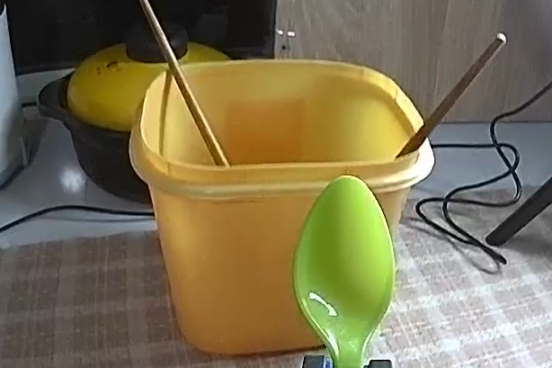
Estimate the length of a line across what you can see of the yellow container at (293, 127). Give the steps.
Real size ≈ 13.6 cm
Edge pixels: (159, 233), (432, 154)
Size in the image = √((432 - 159)² + (233 - 154)²) = 284 px
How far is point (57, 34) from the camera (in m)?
0.51
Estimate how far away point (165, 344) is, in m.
0.32
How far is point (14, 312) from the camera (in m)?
0.32
